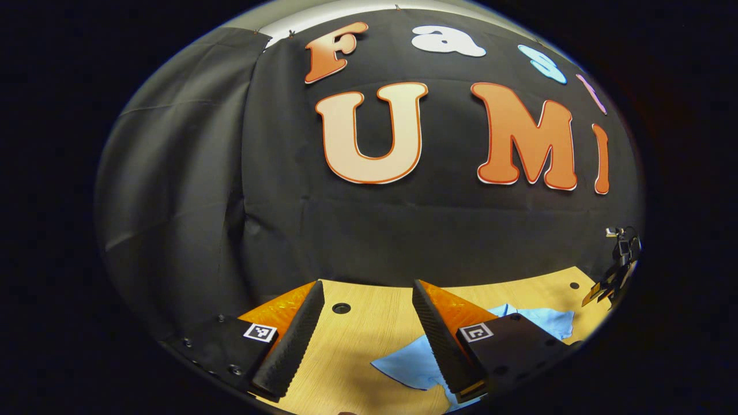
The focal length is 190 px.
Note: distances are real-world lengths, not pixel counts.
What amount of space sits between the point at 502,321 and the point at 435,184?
1.391 feet

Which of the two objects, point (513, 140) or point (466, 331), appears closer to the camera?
point (466, 331)

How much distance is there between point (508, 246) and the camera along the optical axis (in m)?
0.44

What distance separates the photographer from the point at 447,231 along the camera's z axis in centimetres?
47.9

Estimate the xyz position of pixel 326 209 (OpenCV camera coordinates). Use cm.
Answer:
(-13.2, -0.7, 56.8)

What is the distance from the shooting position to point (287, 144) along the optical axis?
0.54 m

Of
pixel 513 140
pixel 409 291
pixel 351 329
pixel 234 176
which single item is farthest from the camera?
pixel 409 291

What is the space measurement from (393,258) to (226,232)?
1.731ft

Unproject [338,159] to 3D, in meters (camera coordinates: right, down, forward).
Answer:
(-0.089, -0.173, 0.520)

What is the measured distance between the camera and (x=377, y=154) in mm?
477

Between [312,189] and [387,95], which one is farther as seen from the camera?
[312,189]

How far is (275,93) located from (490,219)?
0.86 m

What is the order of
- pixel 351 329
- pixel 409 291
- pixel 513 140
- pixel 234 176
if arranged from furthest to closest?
1. pixel 409 291
2. pixel 234 176
3. pixel 351 329
4. pixel 513 140

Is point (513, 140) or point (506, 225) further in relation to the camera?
point (506, 225)

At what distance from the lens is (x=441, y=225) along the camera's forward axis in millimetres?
478

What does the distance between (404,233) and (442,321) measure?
0.44 m

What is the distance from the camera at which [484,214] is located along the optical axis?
428 mm

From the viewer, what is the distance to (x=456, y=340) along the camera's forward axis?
62 millimetres

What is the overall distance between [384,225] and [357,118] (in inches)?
14.26

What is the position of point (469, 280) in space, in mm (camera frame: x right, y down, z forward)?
(343, 268, 518)

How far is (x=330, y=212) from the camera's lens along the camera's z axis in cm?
56.7

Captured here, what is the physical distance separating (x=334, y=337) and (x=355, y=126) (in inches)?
25.85

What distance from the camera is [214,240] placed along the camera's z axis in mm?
396
